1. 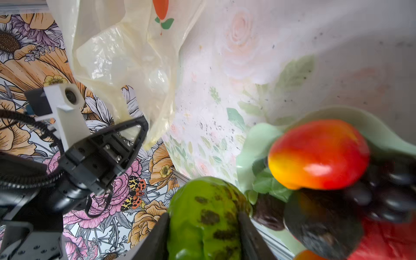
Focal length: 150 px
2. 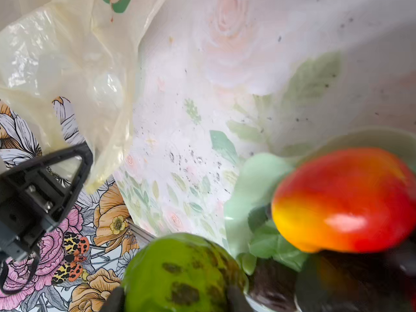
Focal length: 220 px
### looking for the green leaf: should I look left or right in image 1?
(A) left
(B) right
B

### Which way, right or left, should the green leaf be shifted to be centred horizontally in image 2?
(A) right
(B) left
B

